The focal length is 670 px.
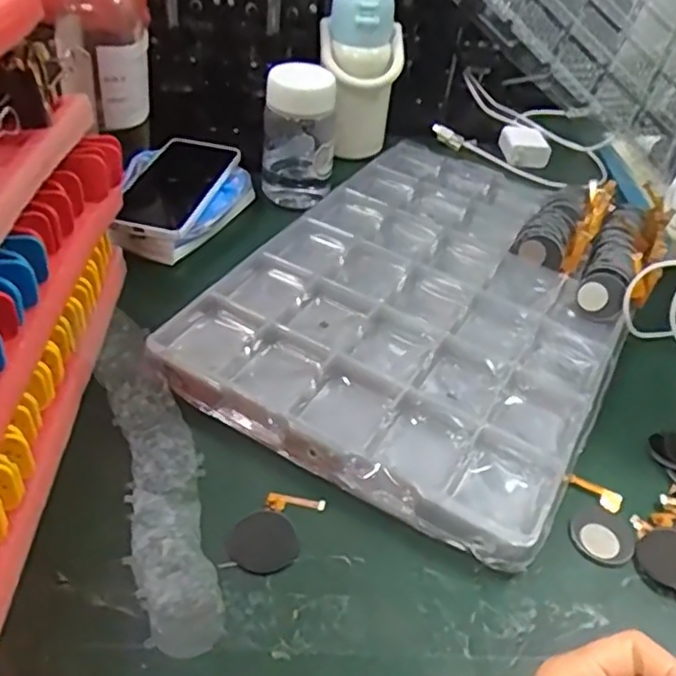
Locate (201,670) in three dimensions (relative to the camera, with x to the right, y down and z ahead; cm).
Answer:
(-7.2, 17.7, 35.4)

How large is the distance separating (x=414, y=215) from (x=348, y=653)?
0.445 m

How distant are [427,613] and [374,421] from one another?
13.0 centimetres

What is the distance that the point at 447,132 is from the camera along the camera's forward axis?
0.843 metres

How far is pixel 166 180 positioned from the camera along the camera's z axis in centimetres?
69.1

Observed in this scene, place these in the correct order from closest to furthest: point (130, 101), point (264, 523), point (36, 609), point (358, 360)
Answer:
point (36, 609), point (264, 523), point (358, 360), point (130, 101)

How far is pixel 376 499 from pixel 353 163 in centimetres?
44.2

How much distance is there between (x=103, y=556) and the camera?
0.394 m

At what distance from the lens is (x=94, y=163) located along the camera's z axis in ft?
1.633

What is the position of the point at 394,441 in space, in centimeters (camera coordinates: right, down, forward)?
(3.8, 7.0, 45.3)

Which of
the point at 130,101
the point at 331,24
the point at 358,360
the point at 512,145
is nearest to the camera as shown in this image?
the point at 358,360

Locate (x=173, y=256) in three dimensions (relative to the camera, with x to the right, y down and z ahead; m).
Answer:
(-0.149, -0.074, 0.605)

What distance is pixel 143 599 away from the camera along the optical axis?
378 mm

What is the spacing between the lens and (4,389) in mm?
361

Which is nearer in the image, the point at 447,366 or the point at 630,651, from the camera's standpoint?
the point at 630,651

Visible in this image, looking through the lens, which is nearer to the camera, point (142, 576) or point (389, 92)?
point (142, 576)

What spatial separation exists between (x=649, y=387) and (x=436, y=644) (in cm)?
29.8

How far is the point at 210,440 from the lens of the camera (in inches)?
18.09

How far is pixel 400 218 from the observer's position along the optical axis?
26.44 inches

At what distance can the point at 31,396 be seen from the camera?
404 millimetres

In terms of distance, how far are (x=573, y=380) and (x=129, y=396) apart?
34.2cm

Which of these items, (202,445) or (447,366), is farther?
(447,366)

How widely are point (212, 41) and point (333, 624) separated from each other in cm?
59.7
